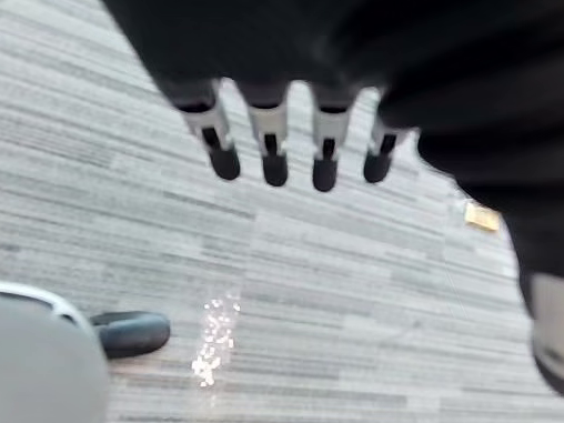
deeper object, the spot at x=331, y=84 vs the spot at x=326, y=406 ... The spot at x=326, y=406
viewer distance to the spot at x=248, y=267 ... 66.8 centimetres
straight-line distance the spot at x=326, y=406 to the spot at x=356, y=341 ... 14.3 centimetres
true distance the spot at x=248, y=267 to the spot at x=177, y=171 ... 22.6 centimetres
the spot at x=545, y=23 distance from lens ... 8.8 centimetres
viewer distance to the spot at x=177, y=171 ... 67.3 centimetres
